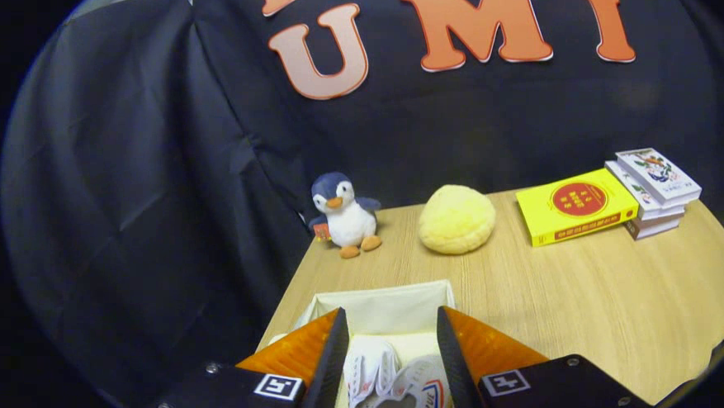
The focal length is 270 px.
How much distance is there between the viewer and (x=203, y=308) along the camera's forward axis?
2.428 ft

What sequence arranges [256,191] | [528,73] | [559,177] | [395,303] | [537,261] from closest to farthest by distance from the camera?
[395,303]
[537,261]
[528,73]
[559,177]
[256,191]

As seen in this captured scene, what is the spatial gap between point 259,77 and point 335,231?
0.617m

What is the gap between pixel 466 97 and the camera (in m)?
0.613

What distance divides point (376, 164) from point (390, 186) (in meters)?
0.094

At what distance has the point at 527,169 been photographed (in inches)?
26.62

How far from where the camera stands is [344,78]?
0.679m

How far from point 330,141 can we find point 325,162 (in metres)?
0.091

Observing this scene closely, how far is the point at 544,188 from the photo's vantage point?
0.552 meters

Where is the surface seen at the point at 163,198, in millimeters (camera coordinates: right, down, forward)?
(-623, -17, 681)

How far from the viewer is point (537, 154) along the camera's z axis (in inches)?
25.01

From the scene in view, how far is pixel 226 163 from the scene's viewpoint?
844 millimetres

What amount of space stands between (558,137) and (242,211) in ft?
3.407

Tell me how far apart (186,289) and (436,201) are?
0.815 meters

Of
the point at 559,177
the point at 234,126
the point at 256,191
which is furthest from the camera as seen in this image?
the point at 256,191

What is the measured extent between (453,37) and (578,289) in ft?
2.272

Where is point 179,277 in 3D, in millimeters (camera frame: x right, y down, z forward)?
(-591, 265, 694)

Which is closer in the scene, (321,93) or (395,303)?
(395,303)

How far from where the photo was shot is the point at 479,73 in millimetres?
558

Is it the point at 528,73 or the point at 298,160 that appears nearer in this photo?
the point at 528,73

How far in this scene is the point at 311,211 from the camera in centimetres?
103.8

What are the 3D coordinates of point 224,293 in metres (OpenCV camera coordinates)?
(-0.499, 0.362, 0.830)

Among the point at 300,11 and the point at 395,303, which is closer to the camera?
the point at 395,303
